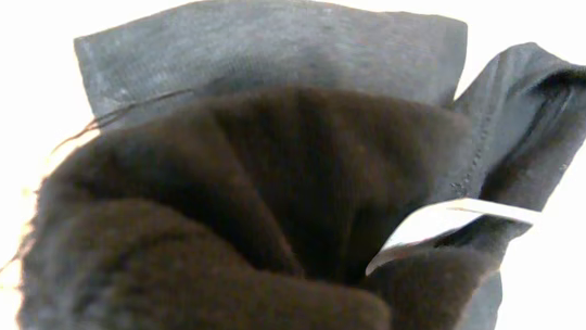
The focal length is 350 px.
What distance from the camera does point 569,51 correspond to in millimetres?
277

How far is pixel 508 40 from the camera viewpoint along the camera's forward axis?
0.965 feet

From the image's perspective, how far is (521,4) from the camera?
0.969ft

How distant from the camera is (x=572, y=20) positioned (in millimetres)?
280

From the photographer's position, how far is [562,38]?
280 millimetres

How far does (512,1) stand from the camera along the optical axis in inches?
11.73

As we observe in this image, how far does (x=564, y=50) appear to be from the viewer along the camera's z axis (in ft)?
0.91
